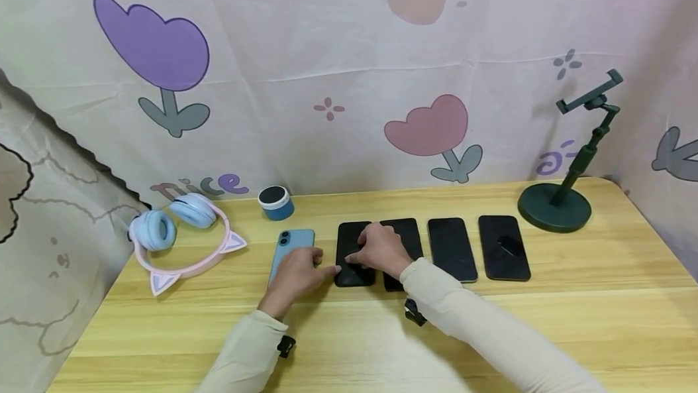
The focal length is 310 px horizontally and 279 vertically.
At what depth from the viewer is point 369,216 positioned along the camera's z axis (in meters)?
0.618

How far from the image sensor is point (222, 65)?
0.476 meters

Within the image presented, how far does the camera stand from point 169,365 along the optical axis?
18.52 inches

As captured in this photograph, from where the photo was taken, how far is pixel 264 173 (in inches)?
25.87

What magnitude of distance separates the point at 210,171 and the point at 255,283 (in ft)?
0.904

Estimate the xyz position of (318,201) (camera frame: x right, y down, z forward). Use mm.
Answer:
(-67, 13, 685)

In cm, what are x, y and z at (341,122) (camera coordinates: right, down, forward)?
(-1.2, -14.6, 55.7)

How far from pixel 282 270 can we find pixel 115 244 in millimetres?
371

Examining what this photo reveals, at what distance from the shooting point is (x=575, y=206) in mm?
544

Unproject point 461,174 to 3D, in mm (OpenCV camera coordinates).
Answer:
(240, -53, 643)

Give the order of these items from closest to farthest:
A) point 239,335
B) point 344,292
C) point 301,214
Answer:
point 239,335
point 344,292
point 301,214

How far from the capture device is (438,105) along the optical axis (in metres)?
0.520

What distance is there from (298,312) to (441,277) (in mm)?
249

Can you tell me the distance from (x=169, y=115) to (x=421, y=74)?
1.391ft

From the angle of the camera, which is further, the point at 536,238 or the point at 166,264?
the point at 166,264

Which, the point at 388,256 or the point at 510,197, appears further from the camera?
the point at 510,197

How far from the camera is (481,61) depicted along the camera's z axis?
0.466m

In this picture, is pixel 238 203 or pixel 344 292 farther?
pixel 238 203

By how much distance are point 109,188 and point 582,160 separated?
84.4cm

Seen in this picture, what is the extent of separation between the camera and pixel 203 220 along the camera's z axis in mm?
631

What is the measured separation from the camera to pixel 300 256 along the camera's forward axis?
1.571 feet

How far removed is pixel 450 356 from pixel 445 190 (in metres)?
0.357

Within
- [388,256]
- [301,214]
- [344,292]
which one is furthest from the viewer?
[301,214]
